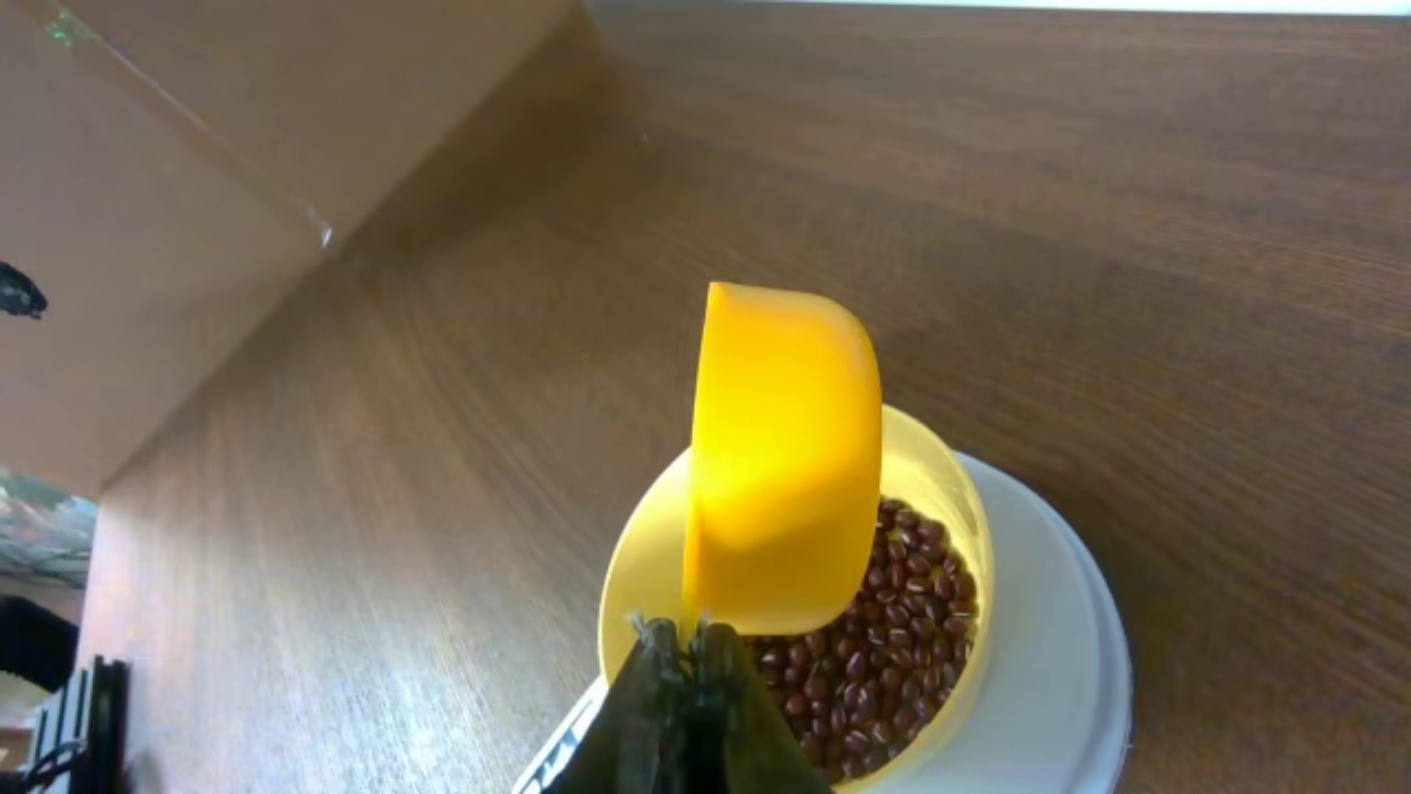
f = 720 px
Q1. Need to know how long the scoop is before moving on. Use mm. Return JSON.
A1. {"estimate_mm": 59}

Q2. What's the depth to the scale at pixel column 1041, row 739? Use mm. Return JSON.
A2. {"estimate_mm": 186}

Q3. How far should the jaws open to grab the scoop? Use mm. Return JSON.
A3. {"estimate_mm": 30}

